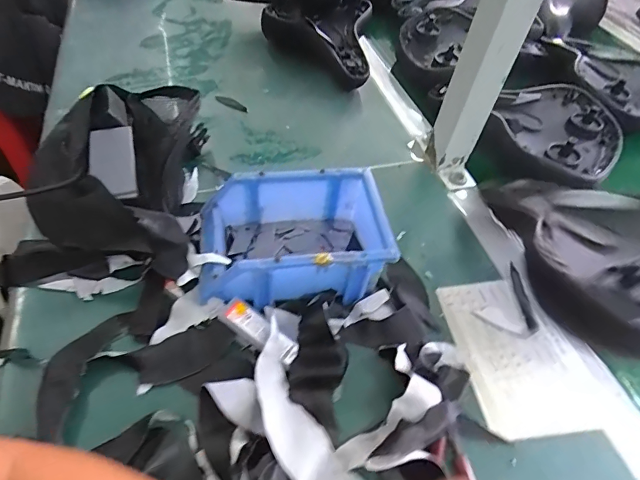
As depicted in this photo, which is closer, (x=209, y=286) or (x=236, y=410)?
(x=236, y=410)

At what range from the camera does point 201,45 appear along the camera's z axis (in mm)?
828

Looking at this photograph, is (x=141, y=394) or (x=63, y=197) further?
(x=63, y=197)

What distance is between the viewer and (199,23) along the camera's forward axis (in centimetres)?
88.4

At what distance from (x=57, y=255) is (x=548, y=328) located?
495mm

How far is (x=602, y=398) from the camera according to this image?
0.396 meters

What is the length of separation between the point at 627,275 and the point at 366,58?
488 mm

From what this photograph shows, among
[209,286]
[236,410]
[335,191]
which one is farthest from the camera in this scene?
[335,191]

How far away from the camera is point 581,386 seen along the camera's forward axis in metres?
0.402

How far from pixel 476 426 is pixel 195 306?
26.6 centimetres

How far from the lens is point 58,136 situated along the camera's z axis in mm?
523

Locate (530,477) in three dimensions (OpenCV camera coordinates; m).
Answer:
(0.166, 0.189, 0.353)

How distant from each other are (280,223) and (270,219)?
1.3 centimetres

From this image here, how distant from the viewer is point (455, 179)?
56.4 centimetres

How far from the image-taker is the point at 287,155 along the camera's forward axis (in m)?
0.583

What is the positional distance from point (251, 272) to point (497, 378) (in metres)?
0.242

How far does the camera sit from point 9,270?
0.411 metres

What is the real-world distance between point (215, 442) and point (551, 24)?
0.946 m

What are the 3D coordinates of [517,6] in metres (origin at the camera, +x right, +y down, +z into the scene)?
(0.189, -0.226, 0.427)

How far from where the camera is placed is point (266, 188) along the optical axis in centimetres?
44.5

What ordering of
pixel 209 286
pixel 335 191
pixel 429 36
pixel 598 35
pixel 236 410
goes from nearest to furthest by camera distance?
pixel 236 410, pixel 209 286, pixel 335 191, pixel 429 36, pixel 598 35

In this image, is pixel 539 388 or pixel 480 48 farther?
pixel 480 48

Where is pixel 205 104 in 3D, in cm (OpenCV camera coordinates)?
(-17.9, -20.9, 64.8)
